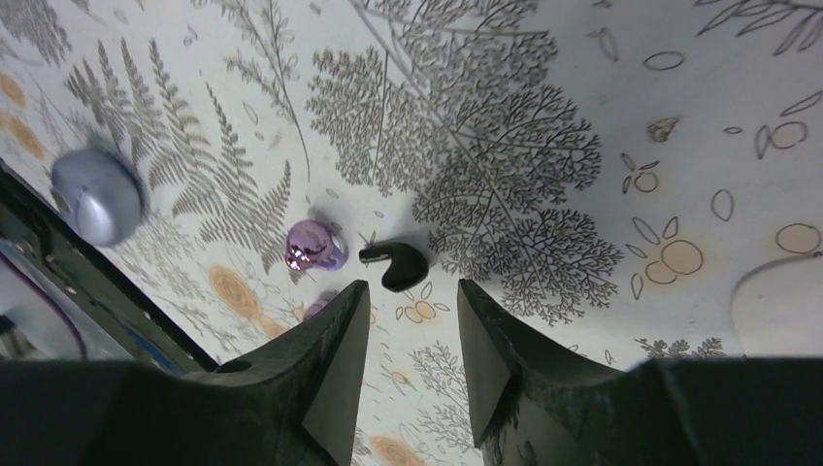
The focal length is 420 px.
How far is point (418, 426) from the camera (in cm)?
23.5
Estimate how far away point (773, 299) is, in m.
0.108
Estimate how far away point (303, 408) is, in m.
0.065
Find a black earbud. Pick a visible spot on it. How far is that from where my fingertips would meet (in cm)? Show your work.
Where the fingertips would meet: pixel (413, 289), depth ~ 14.9 cm
Black earbud: pixel (407, 272), depth ~ 16.0 cm
Forward = object depth - fingertip depth = 16.0 - 14.9 = 1.1 cm
Right of the fingertips ~ -0.2 cm
Down from the fingertips ~ -0.5 cm
Total distance = sqrt(forward**2 + right**2 + down**2) = sqrt(1.1**2 + (-0.2)**2 + (-0.5)**2) = 1.2 cm
